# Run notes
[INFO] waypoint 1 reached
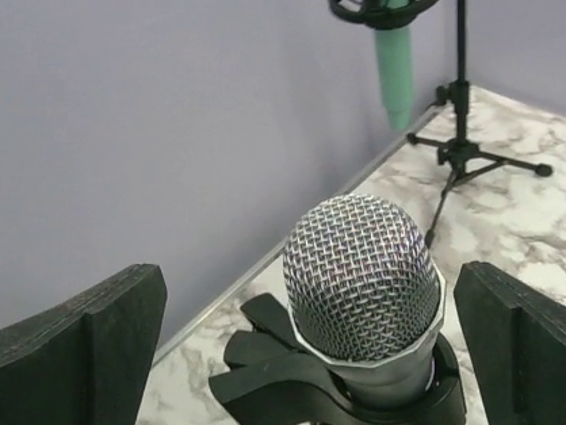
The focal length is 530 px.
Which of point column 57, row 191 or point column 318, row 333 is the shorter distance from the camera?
Point column 318, row 333
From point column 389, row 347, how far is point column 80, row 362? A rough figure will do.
8 cm
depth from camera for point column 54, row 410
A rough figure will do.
10 cm
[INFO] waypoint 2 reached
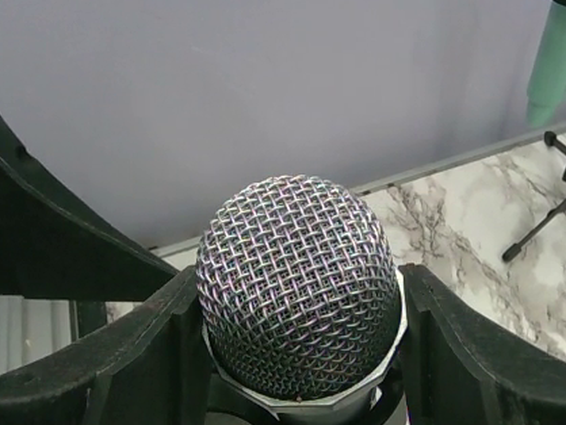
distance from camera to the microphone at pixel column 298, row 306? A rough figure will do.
10 cm
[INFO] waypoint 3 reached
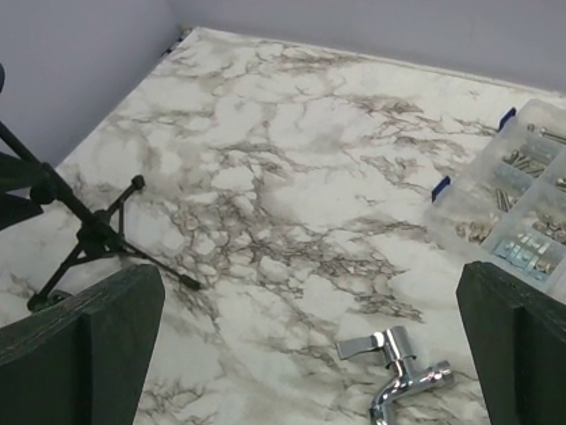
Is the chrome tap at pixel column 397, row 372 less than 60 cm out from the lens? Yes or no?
Yes
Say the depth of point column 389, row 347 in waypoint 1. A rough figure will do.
15 cm
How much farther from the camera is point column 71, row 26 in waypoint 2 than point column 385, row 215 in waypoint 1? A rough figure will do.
27 cm
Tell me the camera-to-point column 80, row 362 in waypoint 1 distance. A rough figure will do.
10 cm
